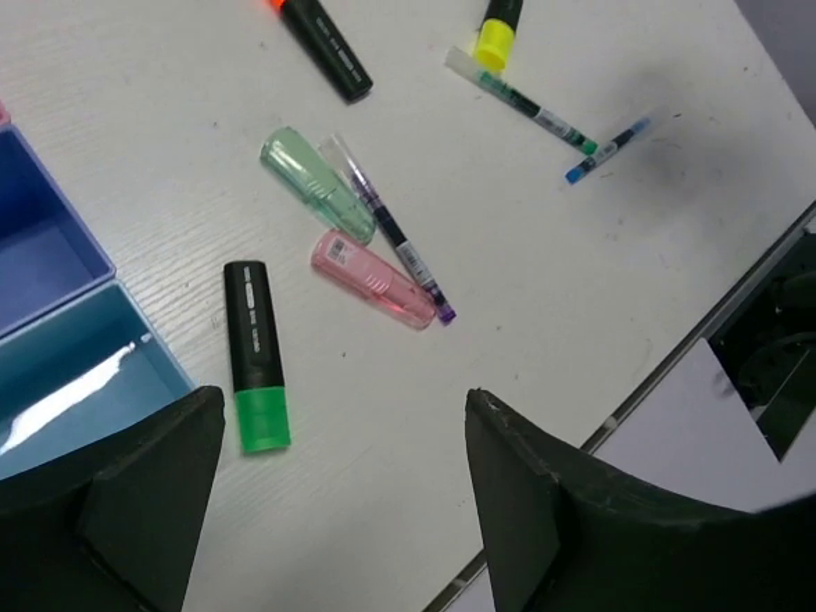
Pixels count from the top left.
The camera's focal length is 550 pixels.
Give the horizontal offset in the image from the fingertips to the dark blue plastic tray at (13, 253). Measure in cm.
Left 16.9 centimeters
tcp to the pastel green highlighter at (286, 151) along the approach axis, how far
Measure in cm.
Roughly 21.1 centimeters
The purple-inked pen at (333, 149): left or right of the hand?
Left
How far is the pastel green highlighter at (286, 151) displaced sideways from the gripper fingers (cm)?
Left 4.1 centimeters
Would a 5.1 centimeters advance of the TCP along its approach vector fall short of the dark blue plastic tray at (13, 253)?
Yes
